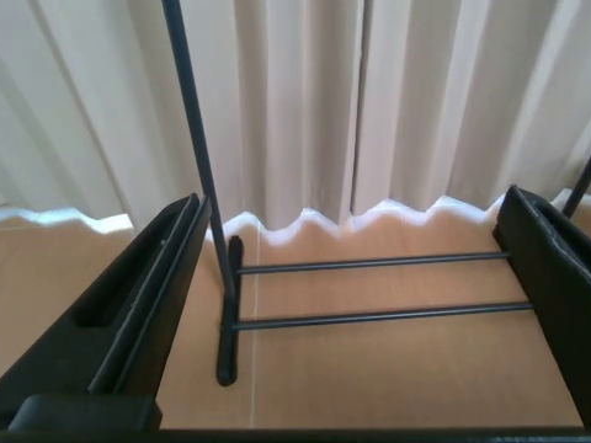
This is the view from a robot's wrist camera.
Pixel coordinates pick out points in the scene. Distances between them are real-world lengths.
Distance (the spot at pixel (x=89, y=339), the spot at pixel (x=582, y=51))	46.8 in
Distance (the spot at pixel (x=340, y=214), the spot at pixel (x=472, y=206))	17.1 in
Distance (the spot at pixel (x=190, y=211), the spot at pixel (x=285, y=213))	38.3 in
measured depth of the spot at pixel (x=136, y=181)	44.1 in
